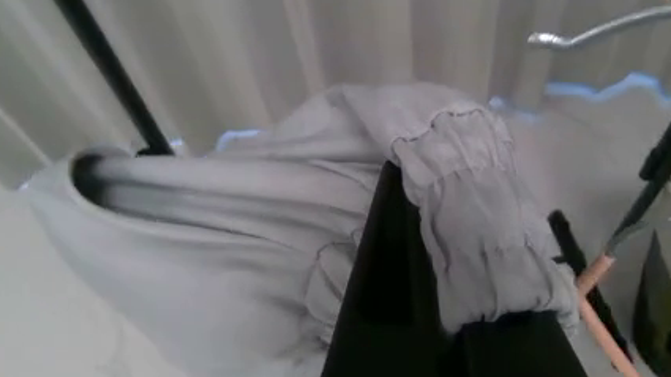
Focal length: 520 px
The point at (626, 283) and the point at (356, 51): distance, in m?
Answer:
0.88
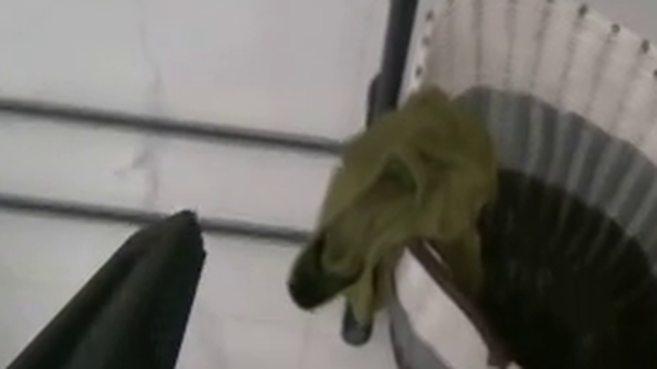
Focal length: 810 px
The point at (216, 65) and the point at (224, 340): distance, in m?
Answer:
0.42
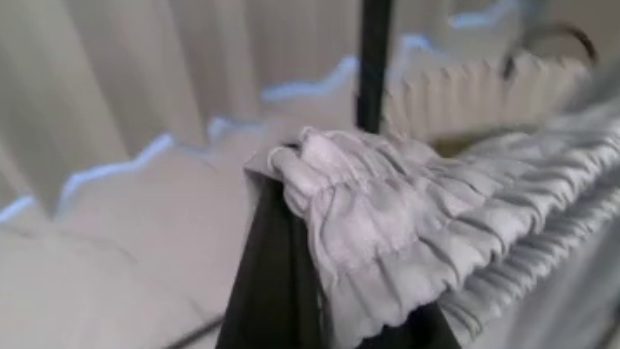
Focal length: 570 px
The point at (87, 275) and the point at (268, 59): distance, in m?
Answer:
0.71
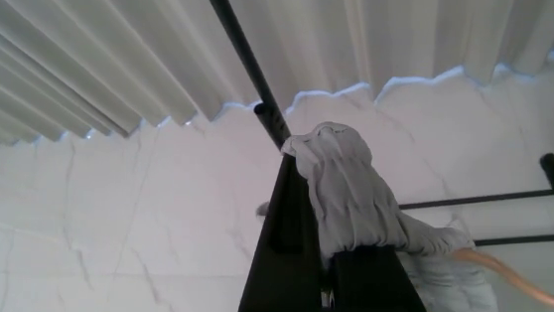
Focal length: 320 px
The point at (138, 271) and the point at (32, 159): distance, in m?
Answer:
1.16
